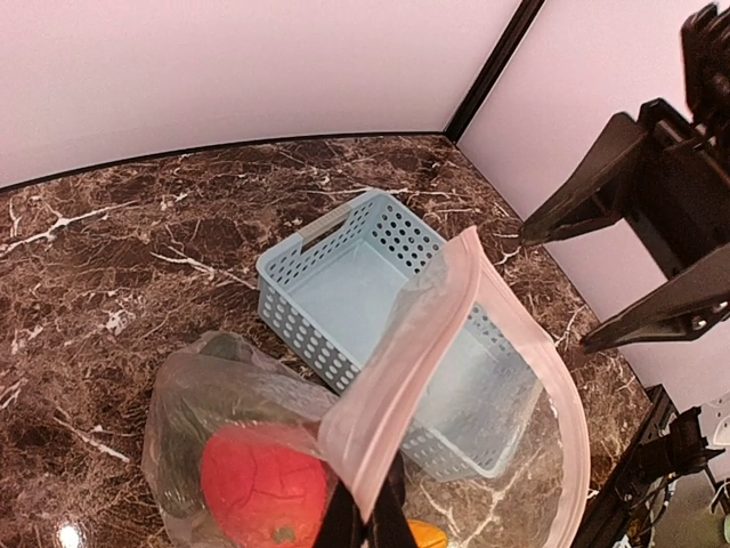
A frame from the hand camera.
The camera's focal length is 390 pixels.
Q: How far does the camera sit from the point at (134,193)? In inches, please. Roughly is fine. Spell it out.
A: Eighteen inches.
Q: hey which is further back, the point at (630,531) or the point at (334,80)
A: The point at (334,80).
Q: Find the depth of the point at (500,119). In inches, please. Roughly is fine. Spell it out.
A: Thirty-one inches.
